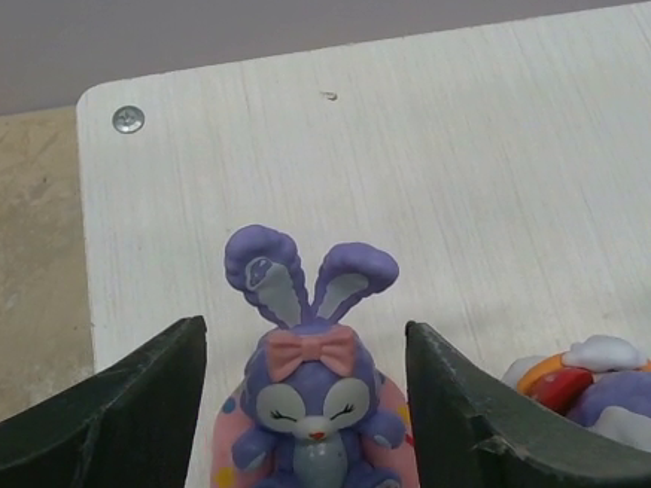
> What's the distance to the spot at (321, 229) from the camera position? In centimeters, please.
approximately 20.8 cm
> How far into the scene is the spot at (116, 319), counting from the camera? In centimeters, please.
approximately 19.5 cm
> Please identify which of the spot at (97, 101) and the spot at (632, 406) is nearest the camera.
the spot at (632, 406)
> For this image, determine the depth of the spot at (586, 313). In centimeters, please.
approximately 20.1 cm
